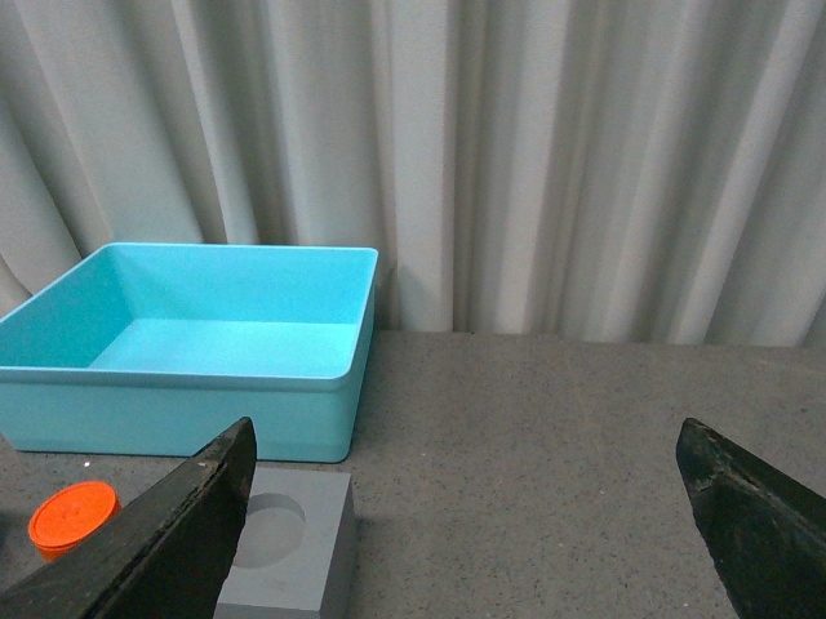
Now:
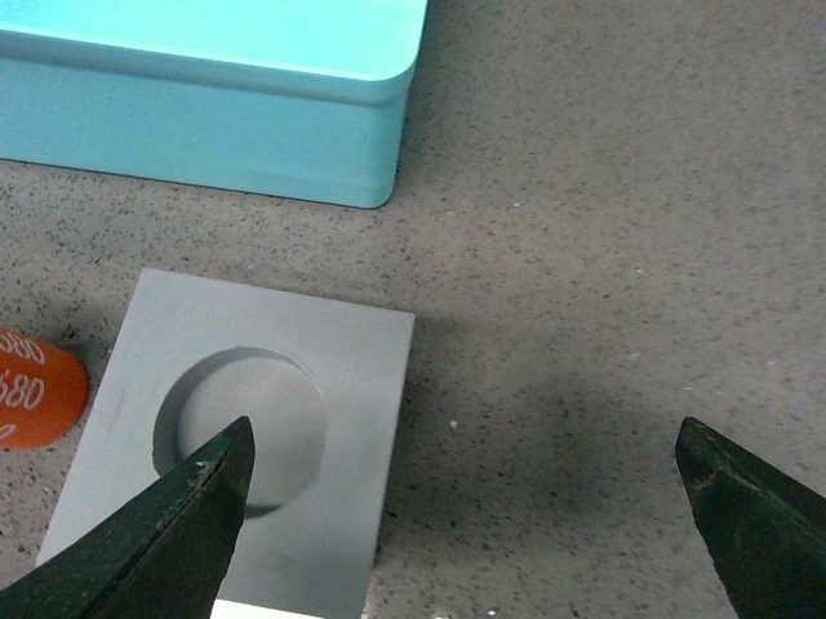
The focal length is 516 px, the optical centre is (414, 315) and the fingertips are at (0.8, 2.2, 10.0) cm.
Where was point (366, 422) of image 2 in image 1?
[325, 519]
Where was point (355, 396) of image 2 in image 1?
[320, 509]
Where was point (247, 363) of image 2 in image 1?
[264, 510]
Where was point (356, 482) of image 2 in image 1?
[320, 545]
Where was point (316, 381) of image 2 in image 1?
[301, 505]
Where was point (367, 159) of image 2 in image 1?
[330, 424]
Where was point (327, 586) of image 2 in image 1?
[300, 591]
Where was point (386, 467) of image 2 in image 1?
[335, 538]
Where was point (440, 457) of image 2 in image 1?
[380, 600]
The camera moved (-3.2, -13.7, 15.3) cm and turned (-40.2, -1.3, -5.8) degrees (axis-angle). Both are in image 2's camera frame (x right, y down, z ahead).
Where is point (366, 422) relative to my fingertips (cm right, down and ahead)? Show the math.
Match in image 1: (325, 519)
Lens distortion: small
Without the rotation = (325, 519) rotated by (40.2, 1.3, 5.8) degrees = (338, 132)
Shift in y = 132 - 422 = -290 px
Pixels from centre = 132 - 315 = -183 px
Depth = (focal length * move down - pixels from centre * move ahead) / shift = (516 * (-13.7) - (-183) * 15.3) / (-290) = (-7069.2 - (-2799.9)) / (-290) = -4269.3 / (-290) = 14.7 cm
Right of the camera = (x - centre x) * depth / focal length = (366 - 414) * 14.7 / 516 = -1.4 cm
Down from the camera = (y - centre y) * depth / focal length = (422 - 315) * 14.7 / 516 = 3.0 cm
Offset = (right, down, depth) - fingertips = (-1.4, 3.0, 14.7) - (0.8, 2.2, 10.0) = (-2.2, 0.8, 4.7) cm
Between the fingers? no
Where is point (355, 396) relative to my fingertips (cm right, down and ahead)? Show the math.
Match in image 1: (320, 509)
Lens distortion: small
Without the rotation = (320, 509) rotated by (40.2, 1.3, 5.8) degrees = (333, 122)
Shift in y = 122 - 396 = -274 px
Pixels from centre = 122 - 315 = -193 px
Depth = (focal length * move down - pixels from centre * move ahead) / shift = (516 * (-13.7) - (-193) * 15.3) / (-274) = (-7069.2 - (-2952.9)) / (-274) = -4116.3 / (-274) = 15.0 cm
Right of the camera = (x - centre x) * depth / focal length = (355 - 414) * 15.0 / 516 = -1.7 cm
Down from the camera = (y - centre y) * depth / focal length = (396 - 315) * 15.0 / 516 = 2.4 cm
Offset = (right, down, depth) - fingertips = (-1.7, 2.4, 15.0) - (0.8, 2.2, 10.0) = (-2.5, 0.2, 5.0) cm
Between the fingers? no
